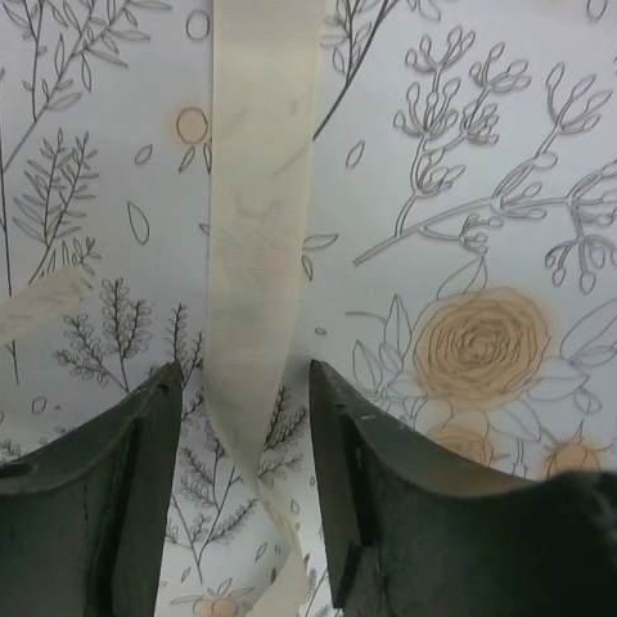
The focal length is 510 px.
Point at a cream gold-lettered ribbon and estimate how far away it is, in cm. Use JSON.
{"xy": [266, 39], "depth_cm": 11.8}
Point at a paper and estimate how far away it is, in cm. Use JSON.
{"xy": [483, 163], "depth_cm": 12.7}
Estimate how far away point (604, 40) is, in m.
0.116
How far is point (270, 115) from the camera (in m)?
0.124
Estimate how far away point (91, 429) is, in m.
0.094
